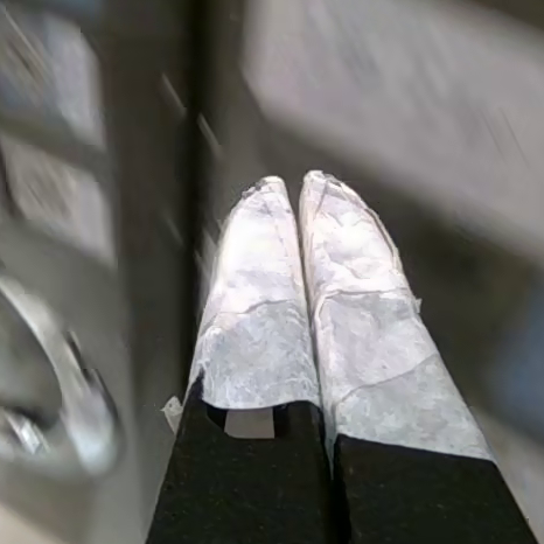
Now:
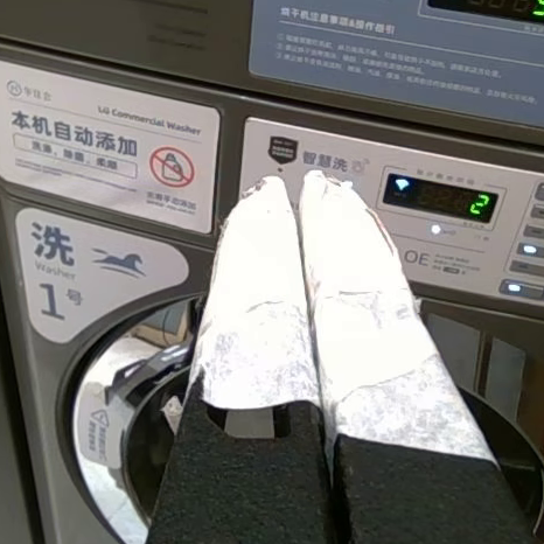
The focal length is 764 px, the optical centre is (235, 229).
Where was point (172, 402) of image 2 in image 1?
hidden
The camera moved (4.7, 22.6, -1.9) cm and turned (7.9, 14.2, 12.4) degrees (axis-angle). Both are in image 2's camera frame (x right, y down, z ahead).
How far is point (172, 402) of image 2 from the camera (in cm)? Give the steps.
Same point in image 1: hidden, so can't triangulate
Estimated depth ≈ 69.3 cm
